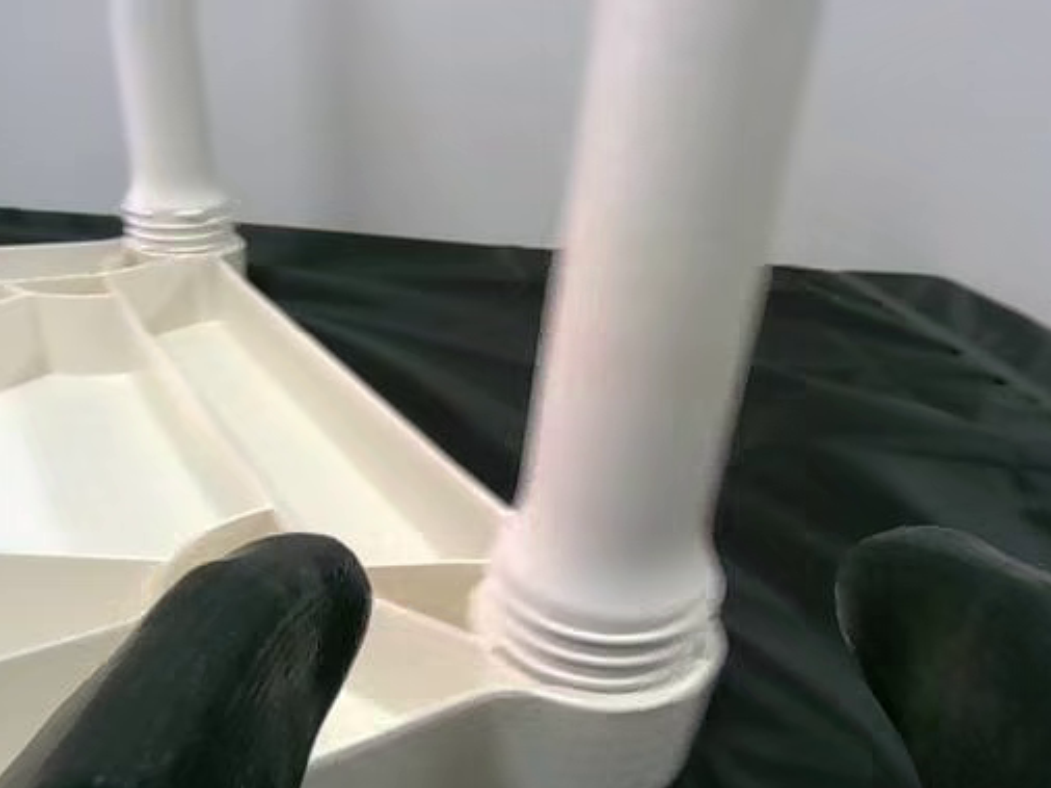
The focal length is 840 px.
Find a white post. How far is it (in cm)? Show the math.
Position in the image: (597, 597)
Endpoints: (547, 322), (748, 352)
Size in pixels = √((748 − 547)² + (352 − 322)²) = 203 px
Actual size ≈ 3.7 cm
Depth = focal length × actual size ÷ size in pixels = 840 × 3.7 ÷ 203 = 15.3 cm
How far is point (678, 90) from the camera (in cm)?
12.8
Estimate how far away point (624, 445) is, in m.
0.15
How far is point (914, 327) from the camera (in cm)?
60.5
